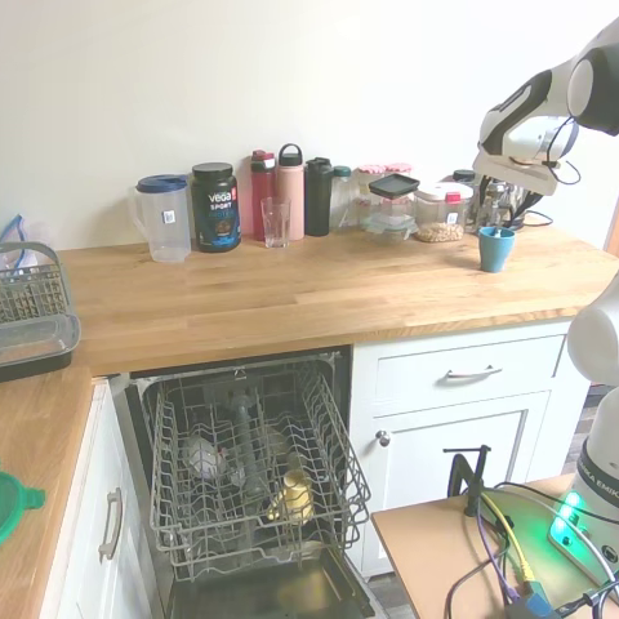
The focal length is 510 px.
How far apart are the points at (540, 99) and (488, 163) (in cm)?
36.3
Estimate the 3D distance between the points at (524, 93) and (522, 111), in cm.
3.1
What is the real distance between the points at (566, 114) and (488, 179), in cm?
40.6
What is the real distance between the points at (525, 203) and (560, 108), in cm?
42.5
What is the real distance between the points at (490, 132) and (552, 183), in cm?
26.1
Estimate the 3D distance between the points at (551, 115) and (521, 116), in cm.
5.3
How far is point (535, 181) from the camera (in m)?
1.173
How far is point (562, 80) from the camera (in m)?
0.811
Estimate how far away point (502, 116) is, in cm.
96.1
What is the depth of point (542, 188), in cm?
117.7
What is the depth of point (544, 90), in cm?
83.8
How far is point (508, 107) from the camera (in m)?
0.938
